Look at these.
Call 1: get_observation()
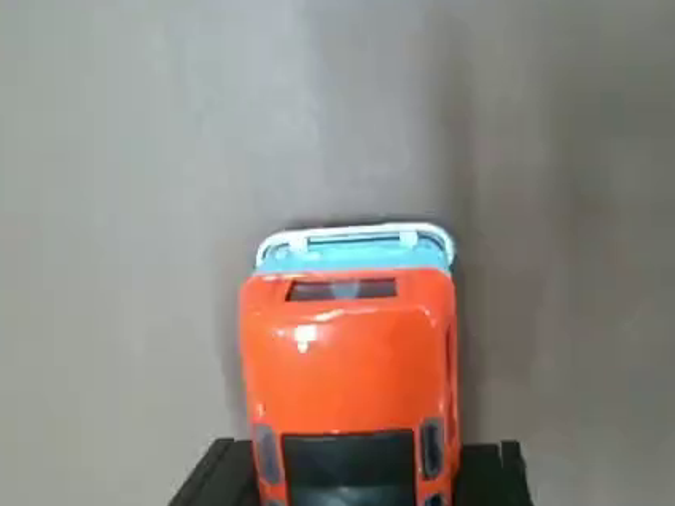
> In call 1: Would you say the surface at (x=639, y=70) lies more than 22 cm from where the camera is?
No.
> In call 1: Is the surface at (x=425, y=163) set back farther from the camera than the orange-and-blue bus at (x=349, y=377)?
Yes.
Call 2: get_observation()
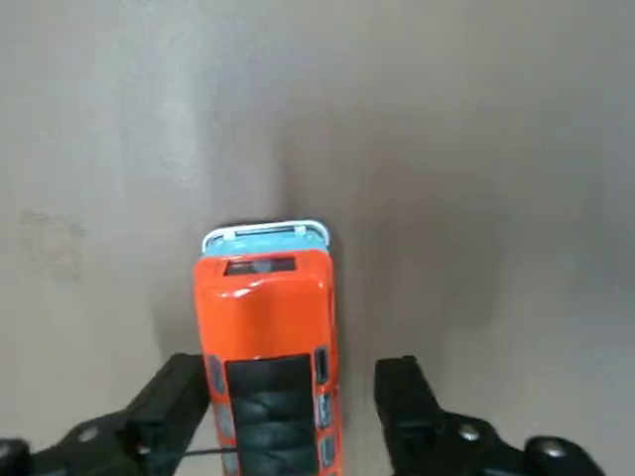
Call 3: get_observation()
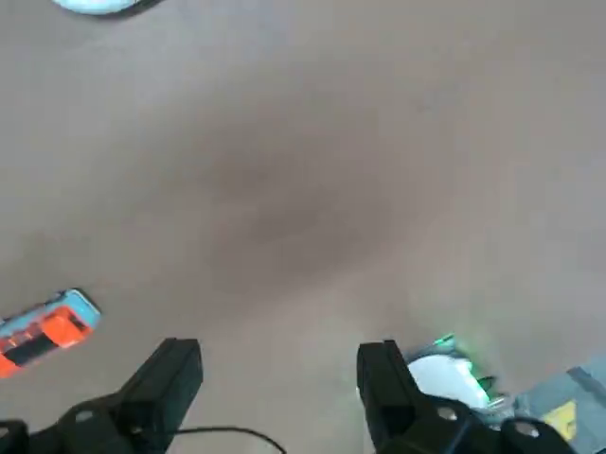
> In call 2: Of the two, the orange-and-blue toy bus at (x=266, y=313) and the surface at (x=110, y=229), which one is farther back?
The surface at (x=110, y=229), I'd say.
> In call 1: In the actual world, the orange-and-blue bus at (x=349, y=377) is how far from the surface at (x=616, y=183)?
Best guess: 8.9 cm.
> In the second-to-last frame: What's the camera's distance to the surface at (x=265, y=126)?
Estimated at 15.4 cm.
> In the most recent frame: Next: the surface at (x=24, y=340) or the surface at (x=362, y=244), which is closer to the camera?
The surface at (x=24, y=340), by the look of it.
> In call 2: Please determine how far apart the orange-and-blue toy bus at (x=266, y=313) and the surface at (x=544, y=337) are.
It comes to 15.0 cm.
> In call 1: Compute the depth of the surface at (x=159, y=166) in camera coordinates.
It's about 17.4 cm away.
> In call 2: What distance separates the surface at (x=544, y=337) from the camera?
The camera is 19.2 cm from the surface at (x=544, y=337).
